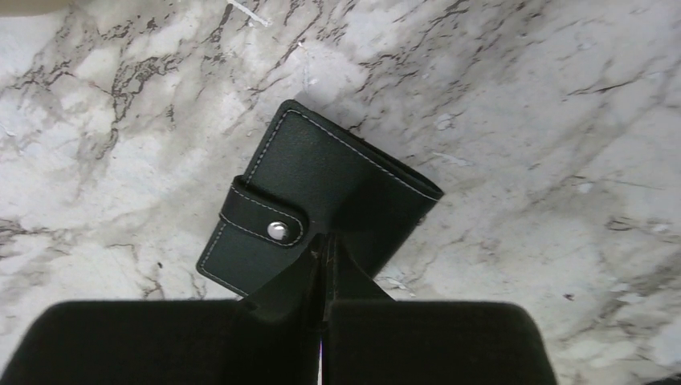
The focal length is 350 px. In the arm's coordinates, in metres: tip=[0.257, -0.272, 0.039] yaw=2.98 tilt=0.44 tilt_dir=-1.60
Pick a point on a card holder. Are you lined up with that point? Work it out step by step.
Card holder: pixel (322, 184)
Where the gripper would land: (329, 226)
Error right in the picture ≈ -0.003 m
Error up in the picture ≈ 0.021 m
Picture right, in the arm's axes = (cos(yaw), sin(yaw)) = (cos(2.98), sin(2.98)) = (-0.987, 0.161)
Picture up, in the arm's axes = (-sin(yaw), cos(yaw)) = (-0.161, -0.987)
Move = error right × picture right + error up × picture up = -0.003 × (-0.987, 0.161) + 0.021 × (-0.161, -0.987) = (0.000, -0.021) m
New position = tip + move = (0.257, -0.272) + (0.000, -0.021) = (0.257, -0.293) m
Length of the move = √(0.000² + (-0.021)²) = 0.021 m
Lined up (within 0.02 m)? 0.021 ≥ 0.02, so no
